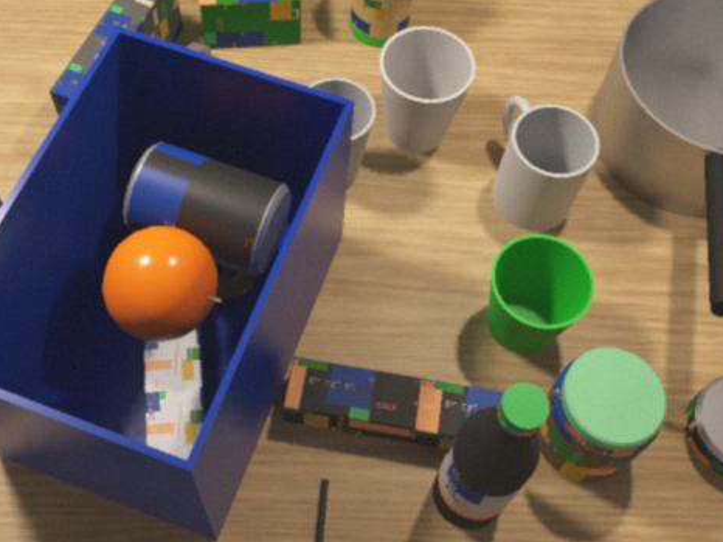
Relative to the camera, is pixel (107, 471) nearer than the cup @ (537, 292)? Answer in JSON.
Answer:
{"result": true}
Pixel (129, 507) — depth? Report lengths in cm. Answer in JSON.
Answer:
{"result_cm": 78.8}
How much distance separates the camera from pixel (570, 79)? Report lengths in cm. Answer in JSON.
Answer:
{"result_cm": 101.5}
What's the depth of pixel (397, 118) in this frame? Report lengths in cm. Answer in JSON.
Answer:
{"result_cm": 91.0}
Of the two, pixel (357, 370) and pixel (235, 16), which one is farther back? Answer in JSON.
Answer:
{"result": "pixel (235, 16)"}
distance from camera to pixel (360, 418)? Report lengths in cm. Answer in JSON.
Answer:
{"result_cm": 79.3}
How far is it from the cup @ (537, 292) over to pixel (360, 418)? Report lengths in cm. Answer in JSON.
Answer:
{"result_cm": 21.3}
